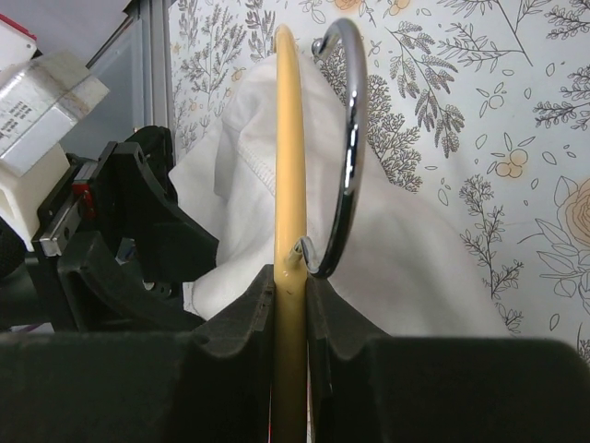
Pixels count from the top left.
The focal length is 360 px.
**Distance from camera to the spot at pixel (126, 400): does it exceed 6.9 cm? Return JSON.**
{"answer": false}

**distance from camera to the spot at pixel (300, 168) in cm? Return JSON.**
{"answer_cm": 13.9}

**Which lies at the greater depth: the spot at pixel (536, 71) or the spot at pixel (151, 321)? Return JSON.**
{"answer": "spot at pixel (536, 71)"}

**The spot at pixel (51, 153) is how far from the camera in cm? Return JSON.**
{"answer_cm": 16.8}

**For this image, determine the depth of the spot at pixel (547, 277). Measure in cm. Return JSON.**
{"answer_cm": 18.6}

